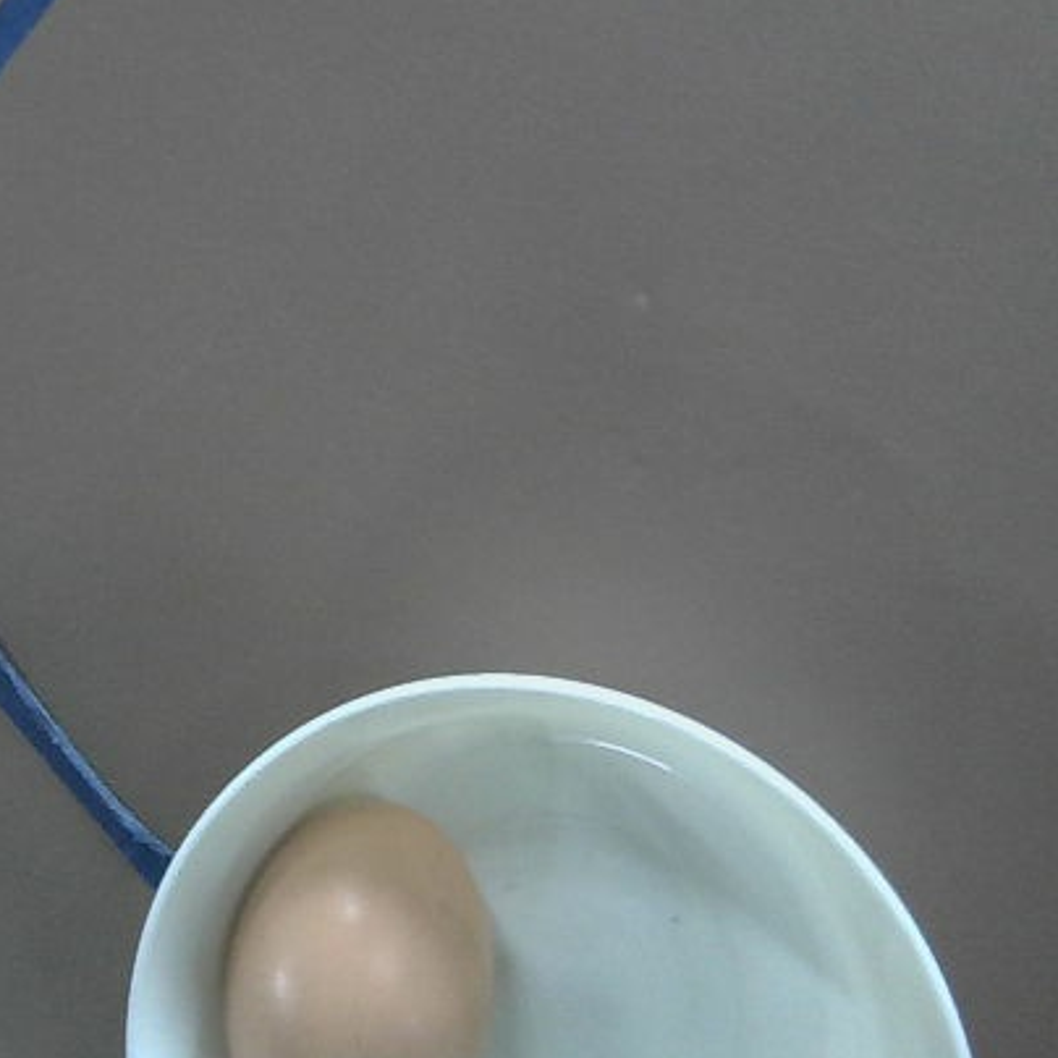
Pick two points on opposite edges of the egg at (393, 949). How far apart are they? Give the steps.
Real size ≈ 4.3 cm
Edge pixels: (229, 949), (493, 949)
Size in pixels = 493 − 229 = 264 px
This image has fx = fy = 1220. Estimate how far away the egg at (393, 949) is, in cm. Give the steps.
Distance = focal length × real size ÷ size in pixels = 1220 × 4.3 ÷ 264 = 19.9 cm
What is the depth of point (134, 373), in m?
0.246
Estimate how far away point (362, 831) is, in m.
0.199
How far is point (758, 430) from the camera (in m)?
0.210
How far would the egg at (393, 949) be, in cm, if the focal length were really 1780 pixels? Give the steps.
Distance = focal length × real size ÷ size in pixels = 1780 × 4.3 ÷ 264 = 29.0 cm
